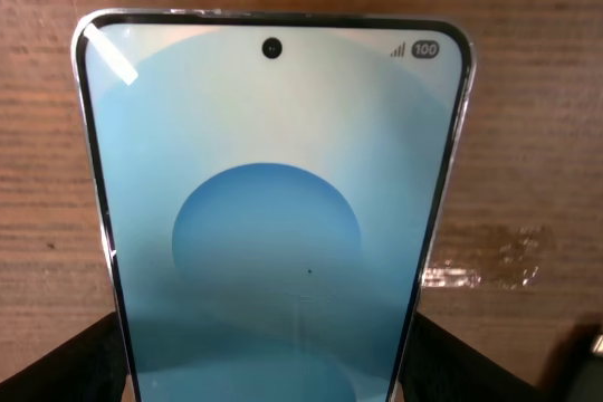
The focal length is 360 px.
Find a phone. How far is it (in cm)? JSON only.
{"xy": [273, 121], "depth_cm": 6.7}
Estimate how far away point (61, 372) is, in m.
0.064
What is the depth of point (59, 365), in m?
0.064
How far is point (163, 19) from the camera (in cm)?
6.2
